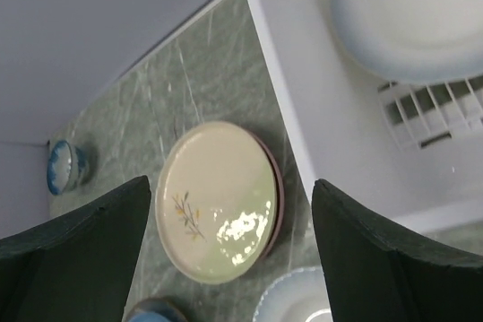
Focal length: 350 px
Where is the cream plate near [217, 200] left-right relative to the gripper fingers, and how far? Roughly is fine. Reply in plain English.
Just about 3 cm left.
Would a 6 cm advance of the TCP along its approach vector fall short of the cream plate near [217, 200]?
Yep.
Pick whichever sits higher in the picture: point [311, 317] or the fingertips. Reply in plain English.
The fingertips are higher in the picture.
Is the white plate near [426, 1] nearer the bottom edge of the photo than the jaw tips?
Nope.
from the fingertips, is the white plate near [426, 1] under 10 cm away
Nope.
